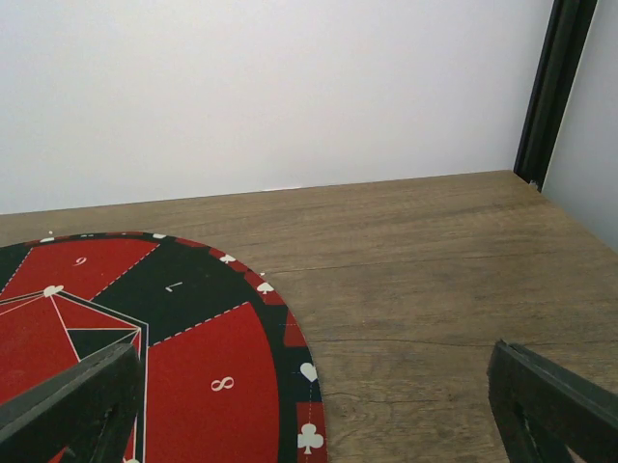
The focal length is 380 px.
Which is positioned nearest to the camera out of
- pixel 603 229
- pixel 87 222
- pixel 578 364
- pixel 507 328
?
pixel 578 364

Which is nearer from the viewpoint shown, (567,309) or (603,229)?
(567,309)

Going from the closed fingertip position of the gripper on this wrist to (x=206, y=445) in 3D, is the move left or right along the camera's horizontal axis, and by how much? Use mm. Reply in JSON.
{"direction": "left", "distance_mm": 56}

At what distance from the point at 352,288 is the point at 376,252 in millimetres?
56

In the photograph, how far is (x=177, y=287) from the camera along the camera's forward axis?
318 millimetres

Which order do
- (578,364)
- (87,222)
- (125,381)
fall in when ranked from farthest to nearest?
(87,222)
(578,364)
(125,381)

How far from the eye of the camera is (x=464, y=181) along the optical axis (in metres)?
0.453

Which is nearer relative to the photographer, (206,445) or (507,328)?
(206,445)

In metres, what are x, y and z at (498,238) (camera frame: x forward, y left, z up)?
(0.346, -0.177, -0.007)

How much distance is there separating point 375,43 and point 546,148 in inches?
9.76

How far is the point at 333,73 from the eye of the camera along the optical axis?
0.431 metres

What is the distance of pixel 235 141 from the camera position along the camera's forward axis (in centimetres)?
47.1

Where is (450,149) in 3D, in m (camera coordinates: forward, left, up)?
(0.492, -0.188, 0.108)

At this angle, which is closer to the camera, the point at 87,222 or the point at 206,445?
the point at 206,445

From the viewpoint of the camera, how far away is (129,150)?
0.469 m

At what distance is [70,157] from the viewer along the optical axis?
47.0cm

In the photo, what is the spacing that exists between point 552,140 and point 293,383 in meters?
0.431

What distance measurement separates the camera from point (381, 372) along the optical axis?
0.768ft

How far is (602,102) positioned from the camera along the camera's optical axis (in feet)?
1.237

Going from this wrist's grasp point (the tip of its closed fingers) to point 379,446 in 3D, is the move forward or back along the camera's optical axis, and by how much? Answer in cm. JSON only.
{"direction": "forward", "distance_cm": 10.0}

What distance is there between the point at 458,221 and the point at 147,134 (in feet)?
1.226

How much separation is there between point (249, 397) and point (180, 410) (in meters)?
0.041

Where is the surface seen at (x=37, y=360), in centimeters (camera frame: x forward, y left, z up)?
(26.0, 18.8, -9.0)

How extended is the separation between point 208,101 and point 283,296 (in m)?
0.266

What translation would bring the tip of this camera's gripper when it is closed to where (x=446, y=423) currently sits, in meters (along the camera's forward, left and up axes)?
(0.108, -0.074, -0.070)

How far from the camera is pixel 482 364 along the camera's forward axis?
0.766 ft

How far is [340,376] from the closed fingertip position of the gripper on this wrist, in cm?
15.0
